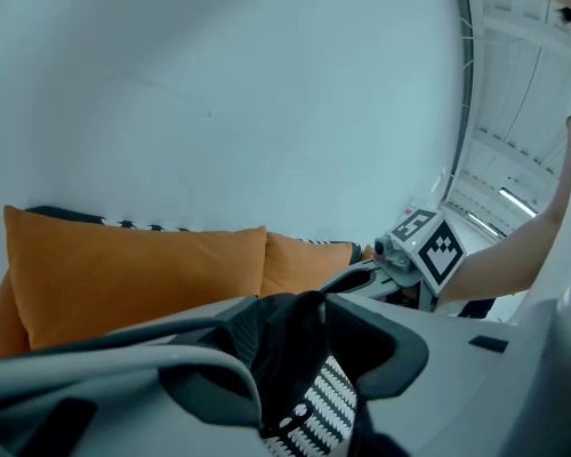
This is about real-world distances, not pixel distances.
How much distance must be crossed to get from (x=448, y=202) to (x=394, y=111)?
4593mm

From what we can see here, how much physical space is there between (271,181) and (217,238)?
22.2 cm

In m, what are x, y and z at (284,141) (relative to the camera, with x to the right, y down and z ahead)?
(-0.002, -0.228, 0.414)

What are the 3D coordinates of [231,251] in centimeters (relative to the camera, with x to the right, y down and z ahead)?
(-11.0, 4.8, 34.1)

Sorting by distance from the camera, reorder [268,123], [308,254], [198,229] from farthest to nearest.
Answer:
[308,254]
[198,229]
[268,123]

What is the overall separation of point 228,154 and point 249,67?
0.192 meters

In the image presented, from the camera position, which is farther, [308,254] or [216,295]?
[308,254]

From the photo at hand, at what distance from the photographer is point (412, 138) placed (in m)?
0.845

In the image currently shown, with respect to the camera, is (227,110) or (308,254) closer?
(227,110)

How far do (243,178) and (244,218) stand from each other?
125 mm

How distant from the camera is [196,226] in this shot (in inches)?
16.48

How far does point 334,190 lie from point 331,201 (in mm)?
55

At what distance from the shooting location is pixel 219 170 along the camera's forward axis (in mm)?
370

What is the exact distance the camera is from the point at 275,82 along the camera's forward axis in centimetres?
30.6

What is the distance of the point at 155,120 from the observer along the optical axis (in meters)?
0.234

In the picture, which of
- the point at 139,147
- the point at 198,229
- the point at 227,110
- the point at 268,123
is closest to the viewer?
the point at 139,147

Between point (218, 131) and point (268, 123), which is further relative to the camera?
point (268, 123)

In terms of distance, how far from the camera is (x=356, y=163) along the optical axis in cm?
64.7

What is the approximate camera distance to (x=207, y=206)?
0.404m

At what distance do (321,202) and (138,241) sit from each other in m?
0.584

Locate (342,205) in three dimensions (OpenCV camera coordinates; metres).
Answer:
(0.258, -0.105, 0.757)

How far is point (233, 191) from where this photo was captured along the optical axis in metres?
0.422

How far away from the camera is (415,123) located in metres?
0.763
